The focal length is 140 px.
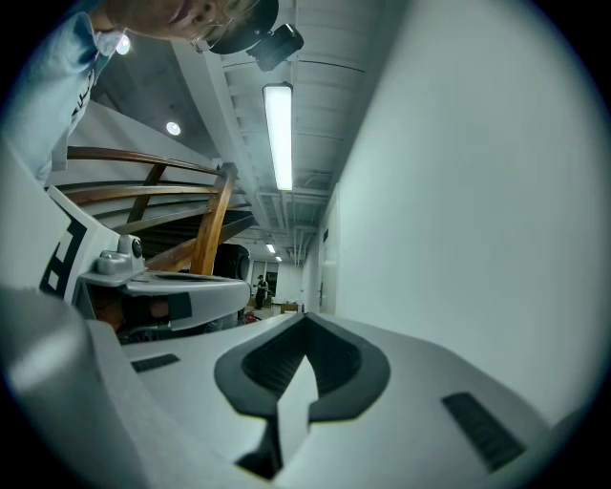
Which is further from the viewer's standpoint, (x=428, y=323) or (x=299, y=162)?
(x=299, y=162)

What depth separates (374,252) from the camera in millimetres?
556

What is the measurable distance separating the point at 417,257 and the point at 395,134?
43.2cm

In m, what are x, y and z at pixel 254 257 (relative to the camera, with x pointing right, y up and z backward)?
(-1.053, -0.330, -2.807)

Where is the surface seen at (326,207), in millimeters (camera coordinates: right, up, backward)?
(233, 380, -1604)

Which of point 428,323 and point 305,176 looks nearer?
point 428,323

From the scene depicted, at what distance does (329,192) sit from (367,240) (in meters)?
1.101

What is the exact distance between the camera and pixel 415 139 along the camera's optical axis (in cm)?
30.8

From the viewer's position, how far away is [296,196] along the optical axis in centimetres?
172.5

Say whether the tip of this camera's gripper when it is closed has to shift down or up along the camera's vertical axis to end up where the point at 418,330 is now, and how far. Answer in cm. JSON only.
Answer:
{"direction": "down", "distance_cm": 17.1}

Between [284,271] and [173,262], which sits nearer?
[173,262]

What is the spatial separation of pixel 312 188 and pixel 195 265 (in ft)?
4.585

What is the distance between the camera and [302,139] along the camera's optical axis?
1.079 metres

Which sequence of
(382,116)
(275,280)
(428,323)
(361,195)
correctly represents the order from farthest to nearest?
(275,280) → (361,195) → (382,116) → (428,323)

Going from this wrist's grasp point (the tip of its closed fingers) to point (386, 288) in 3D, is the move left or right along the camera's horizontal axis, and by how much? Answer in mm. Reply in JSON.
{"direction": "right", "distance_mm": 281}

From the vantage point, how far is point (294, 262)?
9.439 ft

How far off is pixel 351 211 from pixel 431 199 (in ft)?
1.915

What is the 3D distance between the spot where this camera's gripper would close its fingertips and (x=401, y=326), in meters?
0.411

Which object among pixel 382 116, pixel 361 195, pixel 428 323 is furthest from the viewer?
pixel 361 195

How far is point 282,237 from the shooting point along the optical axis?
2.507 m

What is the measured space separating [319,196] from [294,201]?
1.076ft

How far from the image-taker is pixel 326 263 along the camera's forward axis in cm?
141.3

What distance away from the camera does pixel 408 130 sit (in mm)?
331

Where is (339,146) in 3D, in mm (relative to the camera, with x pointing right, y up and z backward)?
(285, 821, -1106)

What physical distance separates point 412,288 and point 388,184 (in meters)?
0.367

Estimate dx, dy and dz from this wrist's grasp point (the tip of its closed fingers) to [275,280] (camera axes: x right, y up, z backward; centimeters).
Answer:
(-63.2, -75.4, -276.3)

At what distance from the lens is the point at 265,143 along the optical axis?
111.4 cm
